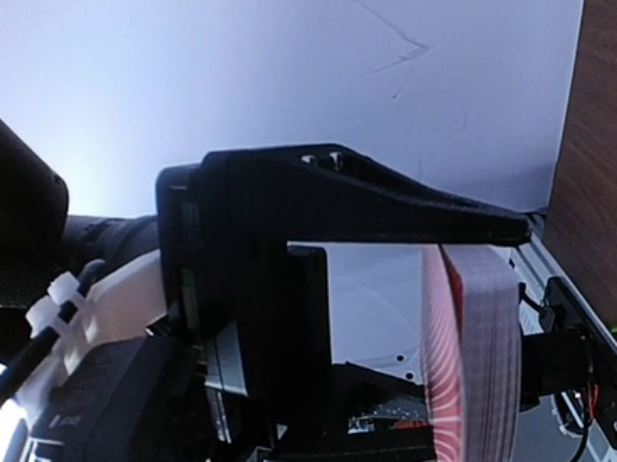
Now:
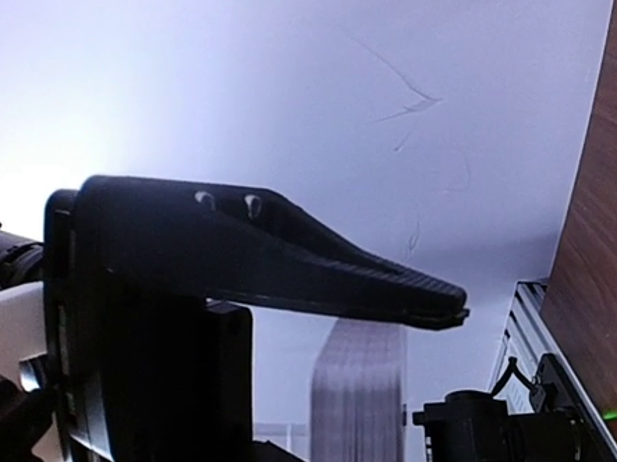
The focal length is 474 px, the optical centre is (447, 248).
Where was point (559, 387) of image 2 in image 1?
[567, 307]
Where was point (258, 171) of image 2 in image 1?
[264, 131]
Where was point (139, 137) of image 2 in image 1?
[144, 112]
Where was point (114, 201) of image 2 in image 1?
moved
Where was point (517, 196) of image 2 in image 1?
[512, 132]
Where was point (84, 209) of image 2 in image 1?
moved
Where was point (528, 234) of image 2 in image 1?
[525, 167]
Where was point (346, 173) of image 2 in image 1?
[348, 124]
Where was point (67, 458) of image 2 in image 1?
moved
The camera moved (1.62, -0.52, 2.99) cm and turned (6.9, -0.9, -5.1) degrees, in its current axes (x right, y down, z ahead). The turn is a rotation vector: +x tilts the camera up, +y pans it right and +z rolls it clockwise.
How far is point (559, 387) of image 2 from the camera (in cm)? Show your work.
In image 1: (567, 307)
Lens distortion: too large to triangulate
Depth by eye ≈ 44.6 cm
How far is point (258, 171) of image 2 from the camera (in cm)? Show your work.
In image 1: (264, 131)
Lens distortion: too large to triangulate
Depth by eye ≈ 47.0 cm
